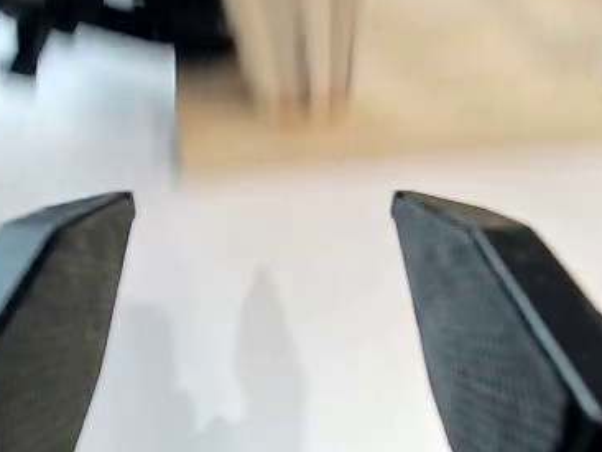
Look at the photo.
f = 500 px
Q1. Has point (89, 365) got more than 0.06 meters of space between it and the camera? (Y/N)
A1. Y

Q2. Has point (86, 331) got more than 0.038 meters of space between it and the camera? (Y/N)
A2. Y

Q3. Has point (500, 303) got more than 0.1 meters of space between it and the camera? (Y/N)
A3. N

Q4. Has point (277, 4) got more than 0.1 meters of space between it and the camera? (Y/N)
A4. Y

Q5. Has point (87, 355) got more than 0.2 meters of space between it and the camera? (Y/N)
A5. N

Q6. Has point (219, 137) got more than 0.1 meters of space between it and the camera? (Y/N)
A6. Y

